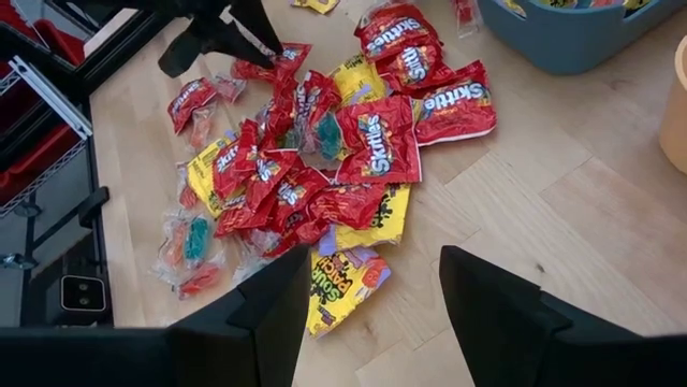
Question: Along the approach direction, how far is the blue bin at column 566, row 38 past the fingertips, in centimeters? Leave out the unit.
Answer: 16.1

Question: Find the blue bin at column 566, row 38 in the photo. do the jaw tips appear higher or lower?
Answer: lower

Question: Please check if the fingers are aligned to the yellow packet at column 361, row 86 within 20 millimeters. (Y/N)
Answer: N

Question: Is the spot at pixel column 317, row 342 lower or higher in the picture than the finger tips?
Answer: lower

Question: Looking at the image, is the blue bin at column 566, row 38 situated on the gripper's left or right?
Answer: right

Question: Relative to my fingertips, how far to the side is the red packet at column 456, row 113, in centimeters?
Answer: right: 8.3

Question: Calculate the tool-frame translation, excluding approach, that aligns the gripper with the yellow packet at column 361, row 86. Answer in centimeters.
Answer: right: 0.4, up: 3.7

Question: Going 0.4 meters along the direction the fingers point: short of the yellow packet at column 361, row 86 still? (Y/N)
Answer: N

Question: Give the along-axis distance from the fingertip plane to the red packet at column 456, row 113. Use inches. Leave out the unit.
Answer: 8.1

